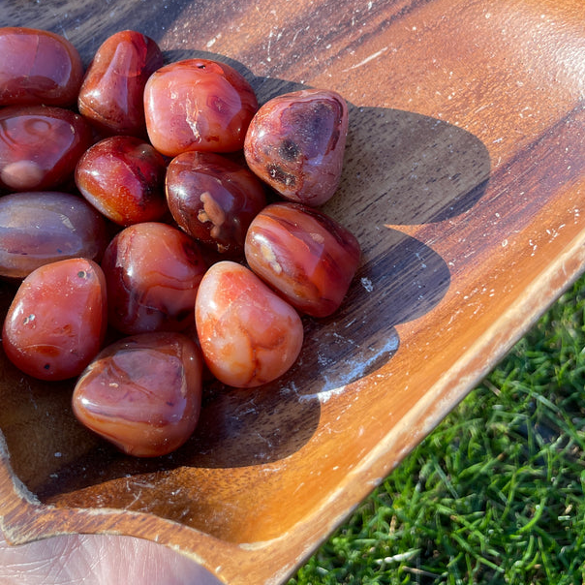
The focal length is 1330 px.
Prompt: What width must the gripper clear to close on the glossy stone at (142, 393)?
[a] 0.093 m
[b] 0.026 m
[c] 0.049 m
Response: b

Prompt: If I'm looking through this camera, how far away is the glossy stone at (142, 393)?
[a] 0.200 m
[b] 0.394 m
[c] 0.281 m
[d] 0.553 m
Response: c

